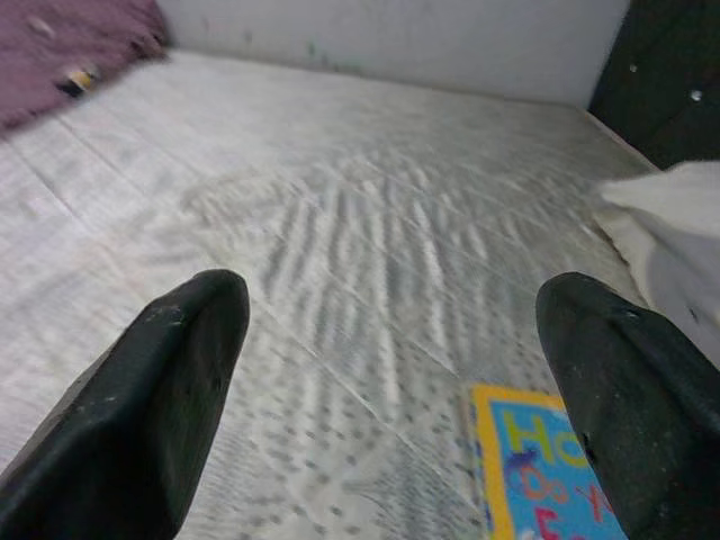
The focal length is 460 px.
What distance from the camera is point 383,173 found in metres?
0.803

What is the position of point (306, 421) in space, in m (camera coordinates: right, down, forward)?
(-0.047, 0.128, 0.383)

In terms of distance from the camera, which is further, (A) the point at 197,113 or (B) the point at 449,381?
(A) the point at 197,113

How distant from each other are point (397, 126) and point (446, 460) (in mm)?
805

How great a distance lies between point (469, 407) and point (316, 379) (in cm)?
14.3

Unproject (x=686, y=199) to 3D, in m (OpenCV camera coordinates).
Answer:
(0.419, -0.090, 0.585)

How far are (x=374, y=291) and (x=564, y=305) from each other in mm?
444

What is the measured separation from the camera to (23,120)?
2.558ft

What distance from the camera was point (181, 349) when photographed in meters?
0.068

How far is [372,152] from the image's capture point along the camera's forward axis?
87.8 cm

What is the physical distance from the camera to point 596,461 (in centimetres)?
7.9

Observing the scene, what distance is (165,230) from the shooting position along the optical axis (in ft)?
1.913

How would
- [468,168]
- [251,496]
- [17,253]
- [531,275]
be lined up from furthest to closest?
1. [468,168]
2. [531,275]
3. [17,253]
4. [251,496]

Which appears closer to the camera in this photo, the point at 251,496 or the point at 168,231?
the point at 251,496

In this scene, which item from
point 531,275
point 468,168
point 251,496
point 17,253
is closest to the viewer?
point 251,496

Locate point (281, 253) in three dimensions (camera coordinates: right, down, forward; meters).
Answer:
(-0.101, -0.020, 0.573)

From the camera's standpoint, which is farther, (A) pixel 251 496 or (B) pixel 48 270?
(B) pixel 48 270

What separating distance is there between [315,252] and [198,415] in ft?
1.672

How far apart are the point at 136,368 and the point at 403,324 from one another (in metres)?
0.442

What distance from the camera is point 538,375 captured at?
46.4 cm

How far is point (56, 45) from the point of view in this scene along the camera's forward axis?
1034 mm

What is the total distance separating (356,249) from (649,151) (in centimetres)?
85.2

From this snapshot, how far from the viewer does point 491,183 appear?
32.73 inches
